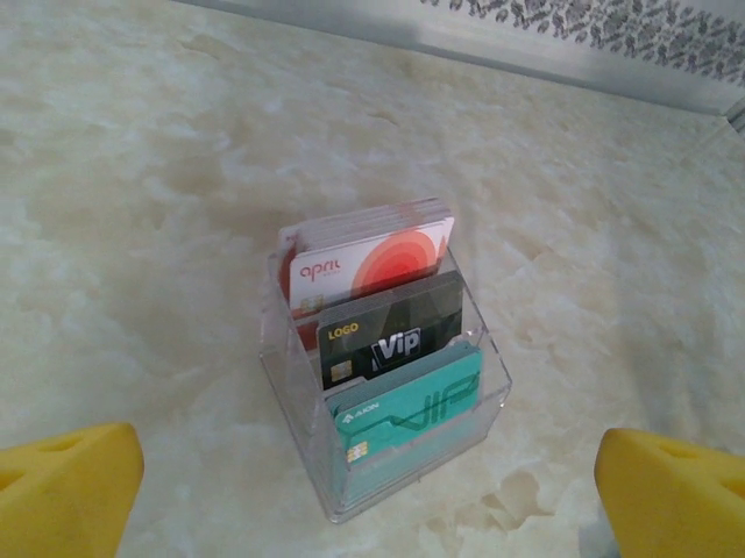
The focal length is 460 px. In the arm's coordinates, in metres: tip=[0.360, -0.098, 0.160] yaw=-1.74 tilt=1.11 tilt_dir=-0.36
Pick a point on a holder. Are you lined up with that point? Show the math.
Holder: pixel (347, 491)
Going straight down, the gripper lands at: (252, 535)
Gap right in the picture ≈ 0.037 m
Gap up in the picture ≈ 0.017 m
Picture right, in the arm's axes = (cos(yaw), sin(yaw)) = (cos(-1.74), sin(-1.74)) = (-0.168, -0.986)
Picture up, in the arm's axes = (-sin(yaw), cos(yaw)) = (0.986, -0.168)
Move = gap right * picture right + gap up * picture up = 0.037 * (-0.168, -0.986) + 0.017 * (0.986, -0.168) = (0.011, -0.039) m
New position = tip + move = (0.360, -0.098) + (0.011, -0.039) = (0.371, -0.137) m
Distance to move = sqrt(0.011^2 + (-0.039)^2) = 0.041 m
Lined up (within 0.02 m)? 0.041 >= 0.02, so no
